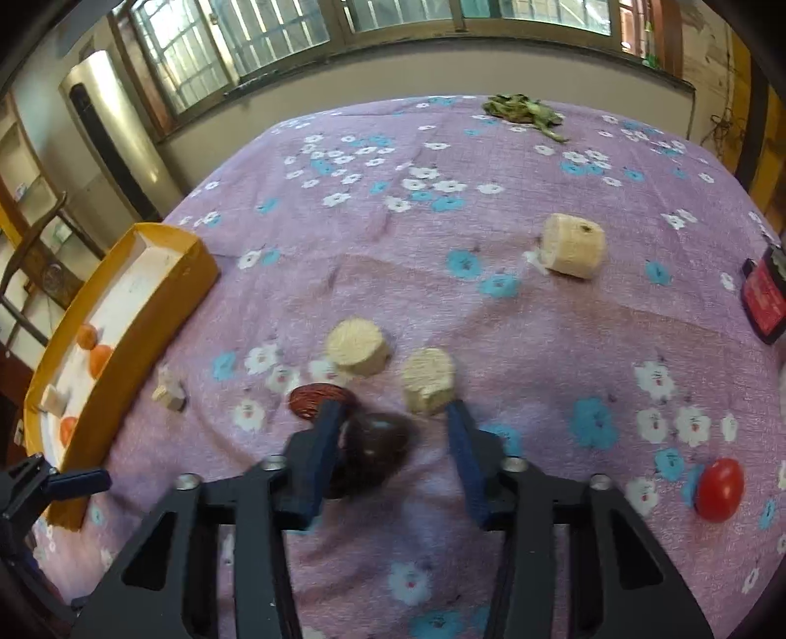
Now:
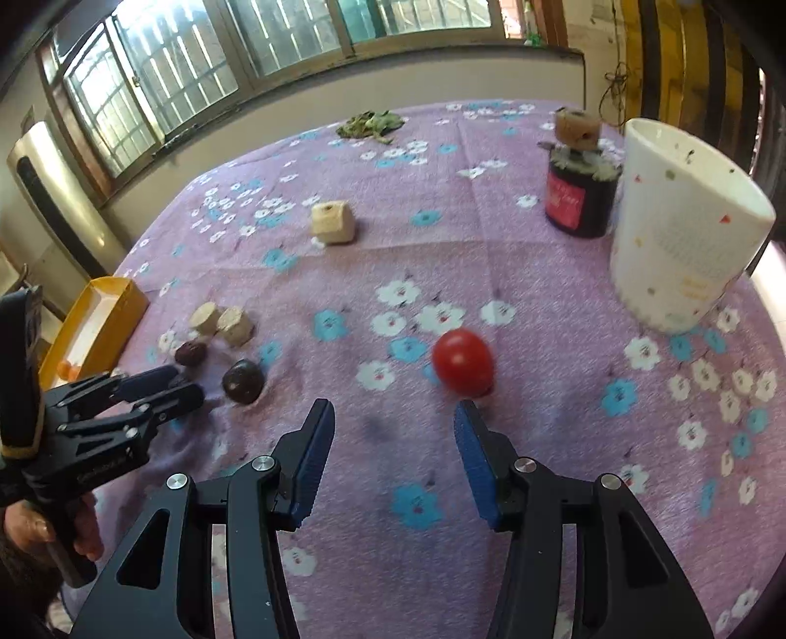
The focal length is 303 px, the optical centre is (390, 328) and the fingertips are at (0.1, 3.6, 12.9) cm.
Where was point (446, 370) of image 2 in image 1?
[712, 501]
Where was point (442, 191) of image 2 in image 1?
[658, 238]
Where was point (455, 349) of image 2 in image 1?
[725, 481]
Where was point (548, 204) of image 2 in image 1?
[753, 299]
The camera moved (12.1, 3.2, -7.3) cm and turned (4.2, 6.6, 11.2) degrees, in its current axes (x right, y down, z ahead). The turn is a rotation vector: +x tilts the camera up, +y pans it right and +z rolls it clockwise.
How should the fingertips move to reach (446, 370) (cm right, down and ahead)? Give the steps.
Match in image 1: (712, 501)
Lens distortion: too large to triangulate
Depth ≈ 13.3 cm
Right of the camera = (x − centre x) × depth ÷ focal length = (446 − 390) × 13.3 ÷ 303 = 2.5 cm
Down from the camera = (y − centre y) × depth ÷ focal length = (370 − 328) × 13.3 ÷ 303 = 1.8 cm
Offset = (right, down, depth) − fingertips = (2.5, 1.8, 13.3) − (0.1, 3.6, 12.9) = (2.4, -1.8, 0.4) cm
Would the fingertips close on that exact spot? maybe
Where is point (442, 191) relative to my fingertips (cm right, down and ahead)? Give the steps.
Match in image 1: (658, 238)
Lens distortion: too large to triangulate
Depth ≈ 25.4 cm
Right of the camera ≈ 4.8 cm
Down from the camera ≈ -12.5 cm
Offset = (right, down, depth) − fingertips = (4.8, -12.5, 25.4) − (0.1, 3.6, 12.9) = (4.7, -16.1, 12.5) cm
Would the fingertips close on that exact spot? no
